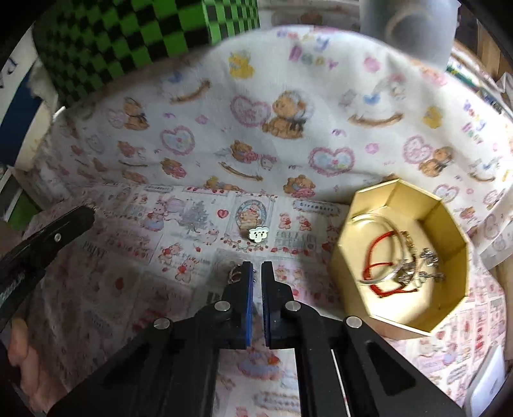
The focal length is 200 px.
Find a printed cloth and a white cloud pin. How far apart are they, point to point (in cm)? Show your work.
Printed cloth: pixel (128, 257), depth ~ 16.3 cm
White cloud pin: pixel (258, 234), depth ~ 16.3 cm
Offset in the image plane ~ 13.1 cm
Depth offset = 16.3 - 16.3 = 0.0 cm
Straight-line distance = sqrt(offset in the image plane**2 + depth offset**2) = sqrt(13.1**2 + 0.0**2) = 13.1 cm
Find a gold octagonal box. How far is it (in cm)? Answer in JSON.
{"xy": [404, 257], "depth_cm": 13.3}
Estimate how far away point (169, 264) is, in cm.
15.9
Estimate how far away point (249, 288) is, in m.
0.086
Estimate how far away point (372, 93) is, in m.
0.089
